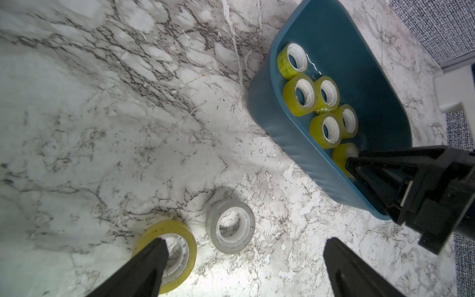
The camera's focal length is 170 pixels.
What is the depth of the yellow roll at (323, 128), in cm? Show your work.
Real size: about 4.5 cm
Opposite edges: (319, 115), (330, 148)
Size in pixels = sqrt((330 - 319)^2 + (148 - 115)^2) = 35 px
Distance from the camera = focal length * real size / size in pixels = 170 * 4.5 / 35 = 21.9 cm
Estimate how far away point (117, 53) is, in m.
0.141
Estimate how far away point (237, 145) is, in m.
0.184
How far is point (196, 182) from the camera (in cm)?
16.2
